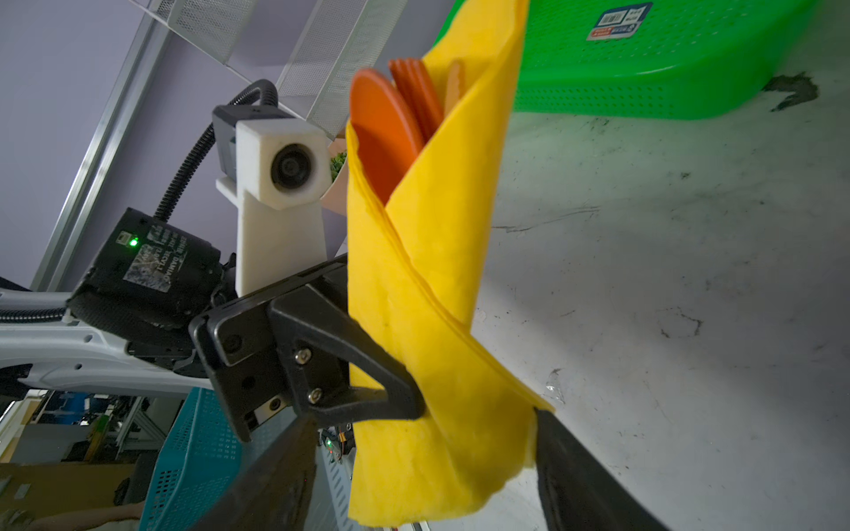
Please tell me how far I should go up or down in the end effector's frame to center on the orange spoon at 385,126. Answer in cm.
Up by 8.0 centimetres.

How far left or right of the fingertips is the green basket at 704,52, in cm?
Right by 15.5 centimetres.

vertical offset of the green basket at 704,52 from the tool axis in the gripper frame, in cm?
Up by 10.8 centimetres.

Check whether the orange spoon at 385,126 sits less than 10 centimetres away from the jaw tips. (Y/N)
Y.

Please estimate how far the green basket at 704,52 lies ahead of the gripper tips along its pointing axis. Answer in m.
Around 0.125 metres.

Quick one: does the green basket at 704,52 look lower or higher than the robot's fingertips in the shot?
Higher.

